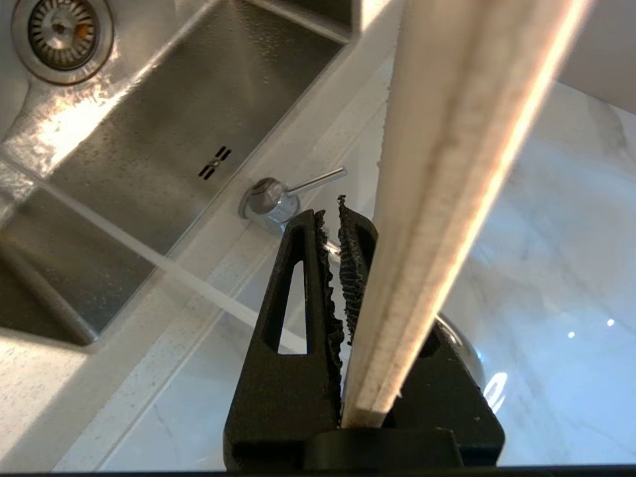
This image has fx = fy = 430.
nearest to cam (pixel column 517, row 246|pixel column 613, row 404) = pixel column 613, row 404
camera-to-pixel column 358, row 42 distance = 22.3 in
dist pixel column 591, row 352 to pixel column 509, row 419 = 5.0 in
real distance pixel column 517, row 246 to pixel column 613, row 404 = 8.0 in
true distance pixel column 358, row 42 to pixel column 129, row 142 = 12.8 in
